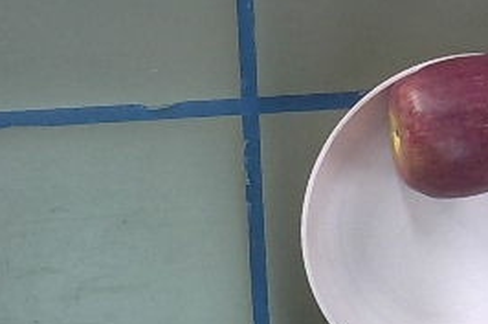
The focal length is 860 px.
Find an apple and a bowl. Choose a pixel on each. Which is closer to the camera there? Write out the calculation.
Apple: pixel (461, 110), depth ~ 43.1 cm
Bowl: pixel (465, 297), depth ~ 52.0 cm
Compare the depths: 43.1 < 52.0
Answer: apple
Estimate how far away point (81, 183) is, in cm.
51.1
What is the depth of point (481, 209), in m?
0.513
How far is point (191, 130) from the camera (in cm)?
50.7
